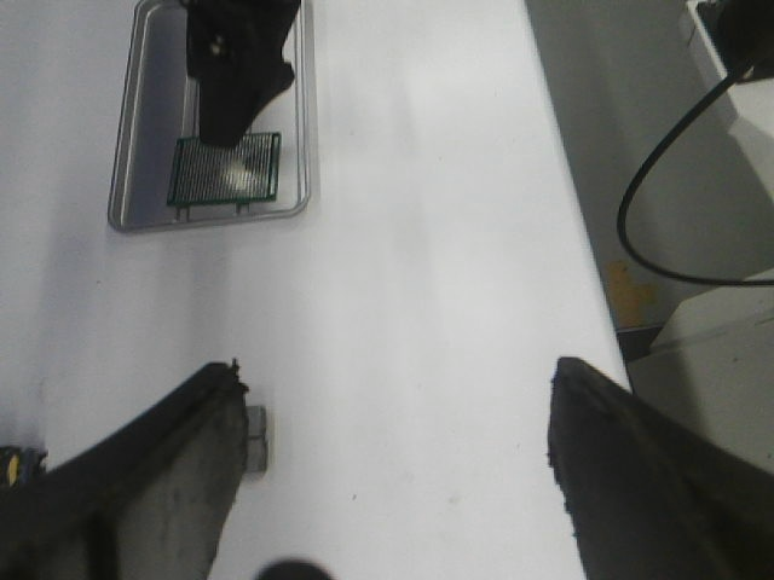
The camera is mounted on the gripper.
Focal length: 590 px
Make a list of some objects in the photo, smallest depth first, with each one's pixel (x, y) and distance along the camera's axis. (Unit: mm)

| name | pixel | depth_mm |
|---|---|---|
| black plastic part | [154, 499] | 78 |
| black plastic part | [647, 498] | 78 |
| black plastic part | [234, 50] | 302 |
| gray metal block | [258, 446] | 344 |
| metal tray | [160, 99] | 470 |

